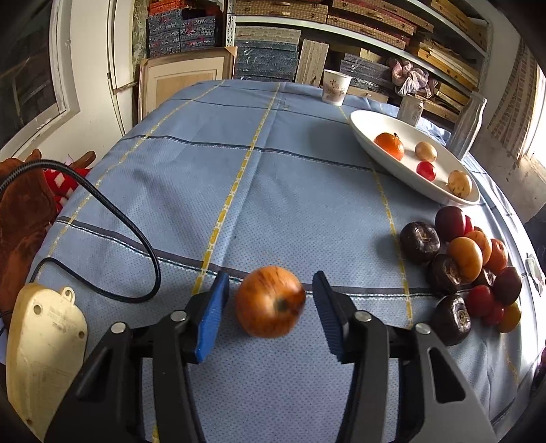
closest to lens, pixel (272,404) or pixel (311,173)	Pixel (272,404).
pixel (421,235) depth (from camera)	6.0in.
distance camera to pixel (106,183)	7.0in.
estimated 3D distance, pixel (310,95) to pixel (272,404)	23.2in.
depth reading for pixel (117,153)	8.5in.
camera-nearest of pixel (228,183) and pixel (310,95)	Pixel (228,183).
